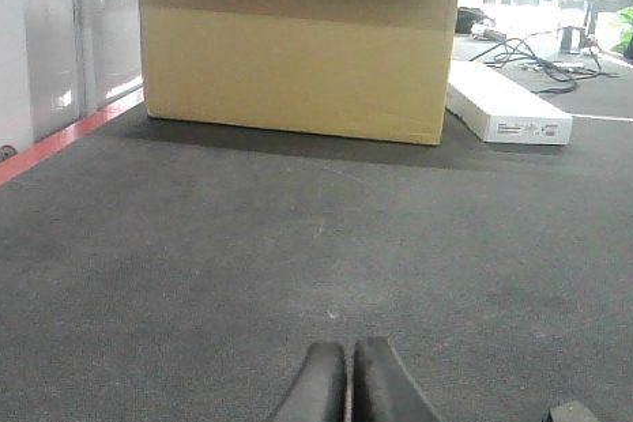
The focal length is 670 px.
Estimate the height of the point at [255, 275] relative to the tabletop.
Roughly 0.0 centimeters
